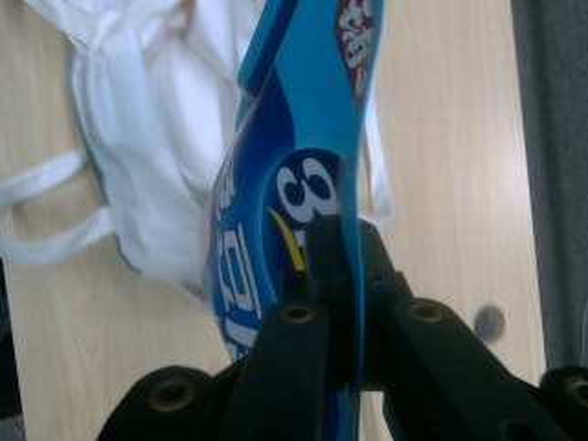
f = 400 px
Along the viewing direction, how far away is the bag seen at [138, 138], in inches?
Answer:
Roughly 13.6 in.
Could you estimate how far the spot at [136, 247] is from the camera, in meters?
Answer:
0.365 m or so.
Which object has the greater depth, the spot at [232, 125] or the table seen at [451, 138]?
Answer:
The table seen at [451, 138] is the more distant one.
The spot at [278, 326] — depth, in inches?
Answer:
It's roughly 2.7 in from the lens.
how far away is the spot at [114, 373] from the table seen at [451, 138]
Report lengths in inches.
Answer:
My estimate is 17.7 in.
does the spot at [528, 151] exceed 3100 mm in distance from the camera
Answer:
No
